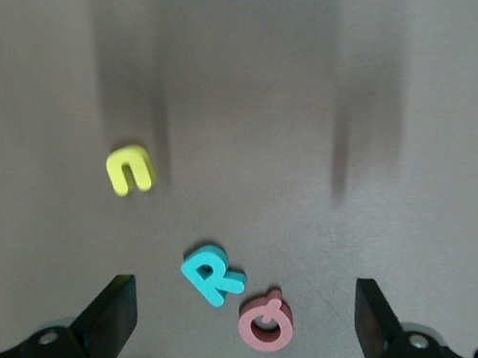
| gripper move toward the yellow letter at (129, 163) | left by 6.9 centimetres, then up by 5.4 centimetres, then forward by 4.8 centimetres |
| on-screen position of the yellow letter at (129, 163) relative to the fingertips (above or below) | above |
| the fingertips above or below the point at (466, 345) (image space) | above |
